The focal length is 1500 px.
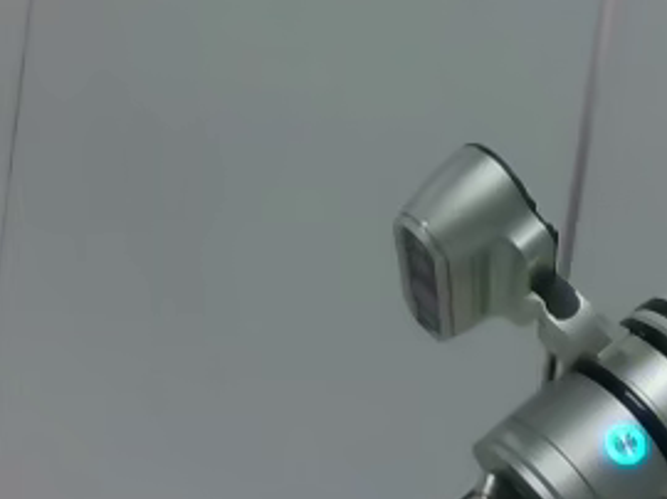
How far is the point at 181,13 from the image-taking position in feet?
3.045

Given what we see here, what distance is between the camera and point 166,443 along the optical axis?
0.931 m

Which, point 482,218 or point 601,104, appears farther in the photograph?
point 601,104

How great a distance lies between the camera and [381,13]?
88.1cm

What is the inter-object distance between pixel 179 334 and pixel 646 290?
285 millimetres

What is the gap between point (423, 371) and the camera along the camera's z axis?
0.871 metres

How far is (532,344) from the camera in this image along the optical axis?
848mm

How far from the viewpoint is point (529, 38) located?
85.0 cm

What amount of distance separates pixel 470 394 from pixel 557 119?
0.530ft

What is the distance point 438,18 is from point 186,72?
163mm

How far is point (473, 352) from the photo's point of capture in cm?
85.9

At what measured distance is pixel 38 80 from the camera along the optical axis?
3.164 feet

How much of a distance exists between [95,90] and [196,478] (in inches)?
9.97

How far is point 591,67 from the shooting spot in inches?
33.02

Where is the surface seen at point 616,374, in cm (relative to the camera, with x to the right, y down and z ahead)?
(9.8, 4.4, 53.3)

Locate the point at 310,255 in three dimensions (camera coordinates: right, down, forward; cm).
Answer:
(-1.4, 0.4, 89.7)

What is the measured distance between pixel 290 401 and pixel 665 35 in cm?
29.9

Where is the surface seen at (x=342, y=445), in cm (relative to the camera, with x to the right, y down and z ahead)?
(0.5, 11.6, 88.8)

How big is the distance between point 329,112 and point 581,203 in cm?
15.9
